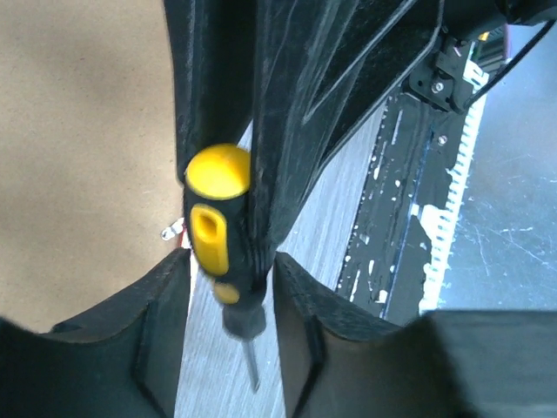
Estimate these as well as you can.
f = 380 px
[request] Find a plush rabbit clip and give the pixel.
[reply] There isn't a plush rabbit clip in this view.
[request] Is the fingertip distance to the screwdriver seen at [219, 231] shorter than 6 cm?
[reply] yep
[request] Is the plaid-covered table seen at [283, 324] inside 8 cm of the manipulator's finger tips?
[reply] No plaid-covered table in view, so I can't say.
